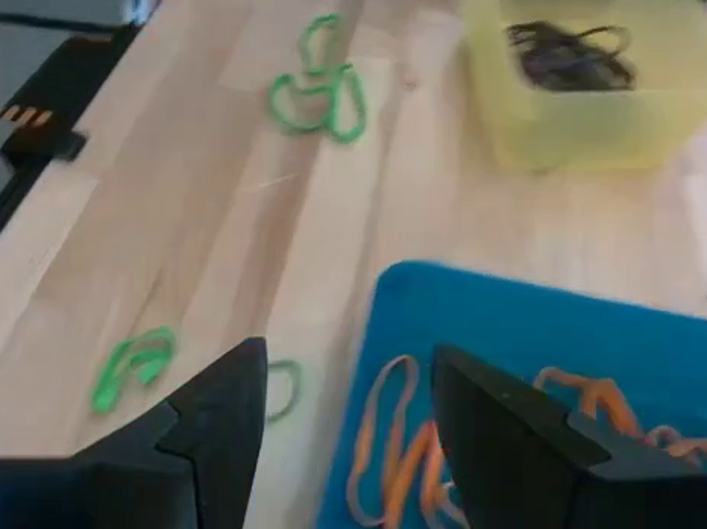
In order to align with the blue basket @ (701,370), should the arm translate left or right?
Confirmed: right.
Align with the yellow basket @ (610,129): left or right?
Going by the photo, right.
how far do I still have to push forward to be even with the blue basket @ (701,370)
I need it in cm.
I'd say 8.4 cm.
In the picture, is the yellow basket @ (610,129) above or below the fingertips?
In the picture, the yellow basket @ (610,129) is above the fingertips.
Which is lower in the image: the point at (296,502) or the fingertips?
In the image, the point at (296,502) appears lower than the fingertips.
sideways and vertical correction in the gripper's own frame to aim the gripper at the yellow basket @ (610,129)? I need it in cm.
It's 16.4 cm to the right and 3.6 cm up in the gripper's frame.
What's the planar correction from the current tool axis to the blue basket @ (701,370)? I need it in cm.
The in-plane displacement from the gripper axis to the blue basket @ (701,370) amounts to 15.6 cm to the right and 5.4 cm down.
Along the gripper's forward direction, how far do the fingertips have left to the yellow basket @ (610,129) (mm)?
About 199 mm.
